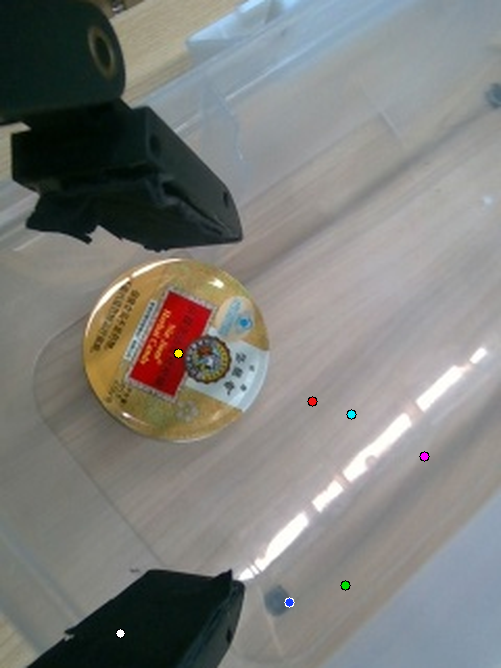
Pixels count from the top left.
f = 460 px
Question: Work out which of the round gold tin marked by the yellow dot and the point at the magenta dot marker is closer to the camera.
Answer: the round gold tin marked by the yellow dot

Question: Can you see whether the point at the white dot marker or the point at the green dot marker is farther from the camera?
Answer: the point at the green dot marker

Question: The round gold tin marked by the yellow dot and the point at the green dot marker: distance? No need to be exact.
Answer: approximately 0.13 meters

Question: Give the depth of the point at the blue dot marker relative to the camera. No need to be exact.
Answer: approximately 0.19 meters

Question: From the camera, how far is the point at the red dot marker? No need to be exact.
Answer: approximately 0.21 meters

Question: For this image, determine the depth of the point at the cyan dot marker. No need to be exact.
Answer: approximately 0.21 meters

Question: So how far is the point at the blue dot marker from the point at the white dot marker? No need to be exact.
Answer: approximately 0.14 meters

